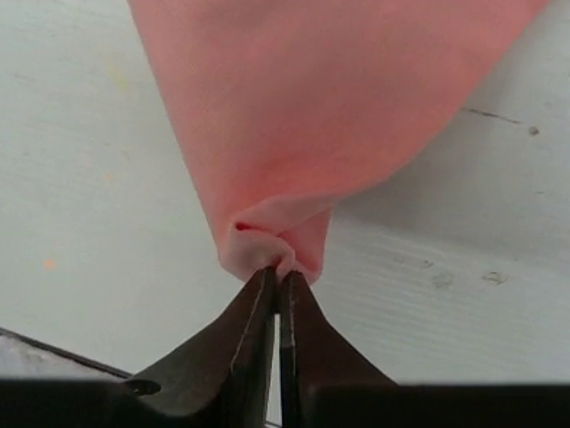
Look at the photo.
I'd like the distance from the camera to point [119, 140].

187 millimeters.

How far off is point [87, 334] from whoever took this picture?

250 millimeters.

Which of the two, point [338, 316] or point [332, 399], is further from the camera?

Point [338, 316].

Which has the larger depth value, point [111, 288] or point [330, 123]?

Point [111, 288].

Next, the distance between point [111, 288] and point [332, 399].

210 millimeters.

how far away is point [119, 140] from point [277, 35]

72 millimeters.

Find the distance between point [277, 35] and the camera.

142 millimeters.

